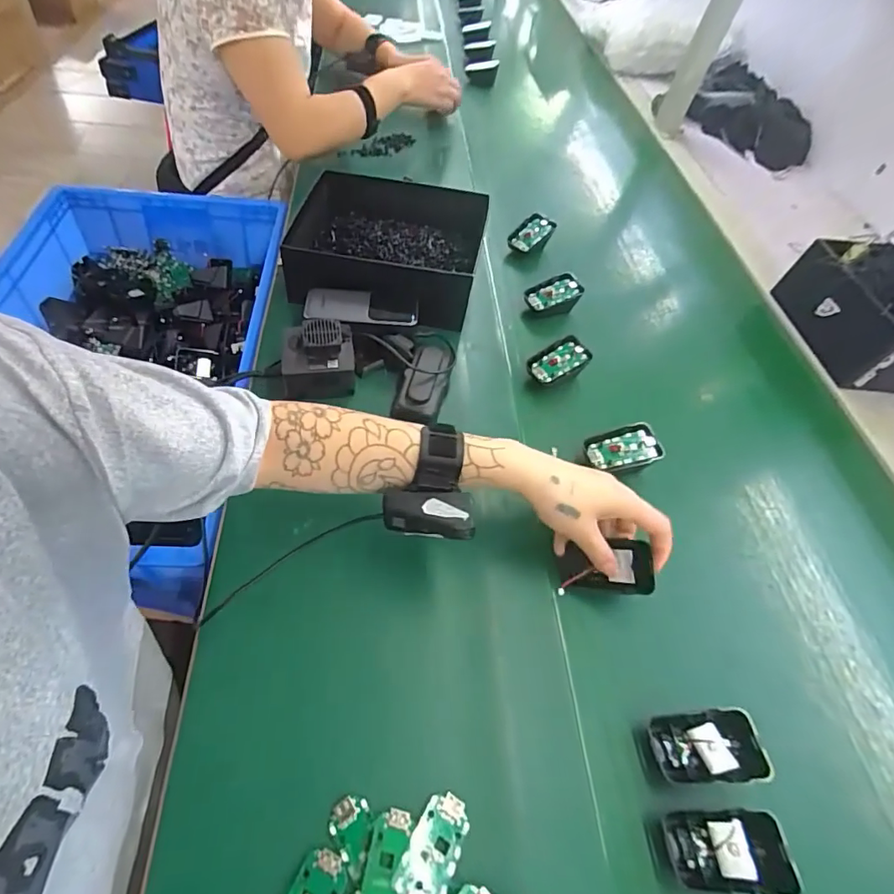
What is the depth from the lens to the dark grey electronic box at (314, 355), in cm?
54.3
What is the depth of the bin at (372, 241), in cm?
64.9
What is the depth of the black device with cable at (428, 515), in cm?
39.0
